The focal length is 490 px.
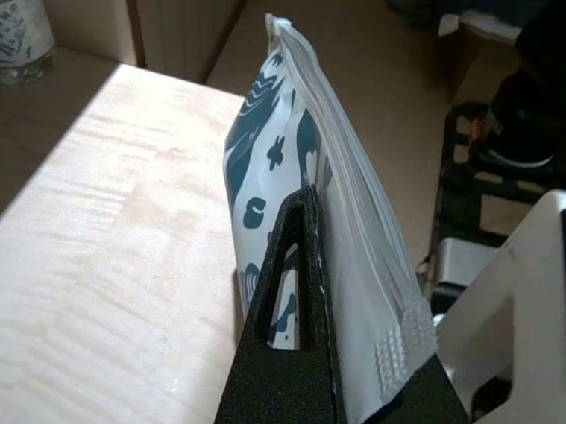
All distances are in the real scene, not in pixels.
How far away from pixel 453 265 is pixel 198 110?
29.0 cm

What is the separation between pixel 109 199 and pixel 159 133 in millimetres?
78

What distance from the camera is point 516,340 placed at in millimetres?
251

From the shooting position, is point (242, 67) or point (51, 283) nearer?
point (51, 283)

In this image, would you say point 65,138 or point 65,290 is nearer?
point 65,290

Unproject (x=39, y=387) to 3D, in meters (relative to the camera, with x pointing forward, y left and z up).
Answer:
(0.295, 0.149, -0.108)

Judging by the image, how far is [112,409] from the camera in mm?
294

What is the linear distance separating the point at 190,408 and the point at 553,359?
0.205 metres

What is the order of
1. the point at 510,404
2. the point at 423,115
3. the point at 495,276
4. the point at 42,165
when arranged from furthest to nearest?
the point at 423,115
the point at 42,165
the point at 495,276
the point at 510,404

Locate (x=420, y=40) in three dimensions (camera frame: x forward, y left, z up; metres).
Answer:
(1.810, -0.511, 0.635)

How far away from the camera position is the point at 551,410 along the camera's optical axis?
0.200 m

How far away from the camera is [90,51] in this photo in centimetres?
45.6

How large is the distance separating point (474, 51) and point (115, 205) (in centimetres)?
133.8

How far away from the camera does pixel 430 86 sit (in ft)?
5.485

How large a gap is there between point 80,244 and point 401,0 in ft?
6.173

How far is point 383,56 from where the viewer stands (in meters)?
1.731

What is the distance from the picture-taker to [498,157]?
0.562m

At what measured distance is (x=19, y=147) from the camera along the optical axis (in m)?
0.398

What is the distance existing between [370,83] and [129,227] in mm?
1410

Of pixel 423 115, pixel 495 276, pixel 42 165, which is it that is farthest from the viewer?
pixel 423 115

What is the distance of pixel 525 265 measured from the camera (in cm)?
26.5

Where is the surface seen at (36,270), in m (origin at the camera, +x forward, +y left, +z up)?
(0.339, 0.173, -0.041)

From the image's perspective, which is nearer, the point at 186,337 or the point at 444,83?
the point at 186,337
